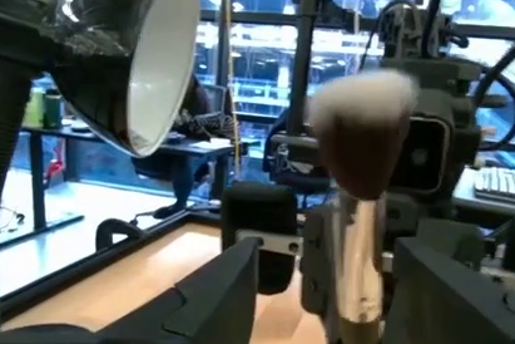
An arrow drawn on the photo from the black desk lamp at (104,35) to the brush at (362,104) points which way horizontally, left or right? right
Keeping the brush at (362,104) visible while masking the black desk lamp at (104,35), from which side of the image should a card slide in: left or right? left
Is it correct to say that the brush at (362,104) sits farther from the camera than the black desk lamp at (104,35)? no
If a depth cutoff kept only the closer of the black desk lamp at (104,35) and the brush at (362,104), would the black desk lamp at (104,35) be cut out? yes
